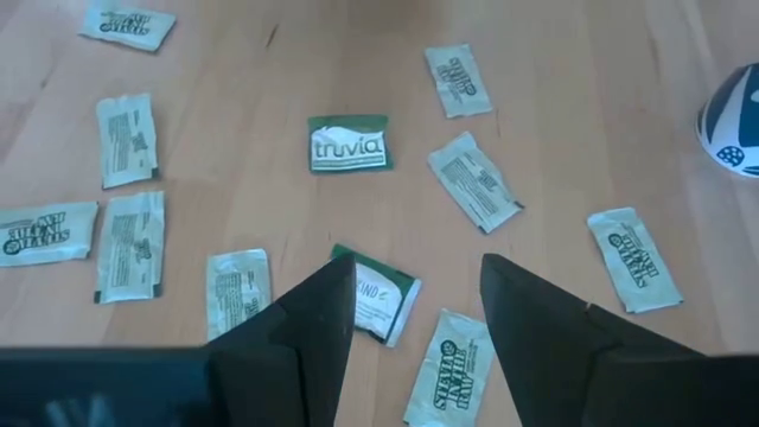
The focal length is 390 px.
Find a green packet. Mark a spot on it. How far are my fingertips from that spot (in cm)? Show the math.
Where the fingertips would meet: pixel (415, 277), depth ≈ 10.9 cm
Green packet: pixel (349, 148), depth ≈ 24.2 cm
Forward = object depth - fingertip depth = 24.2 - 10.9 = 13.3 cm
Right of the fingertips ≈ -2.9 cm
Down from the fingertips ≈ -5.8 cm
Distance = √(forward² + right² + down²) = √(13.3² + (-2.9)² + (-5.8)²) = 14.8 cm
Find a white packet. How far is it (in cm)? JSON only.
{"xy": [45, 233], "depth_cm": 21.4}
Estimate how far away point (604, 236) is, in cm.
23.0
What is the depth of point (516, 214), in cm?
23.4
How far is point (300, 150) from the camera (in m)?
0.24
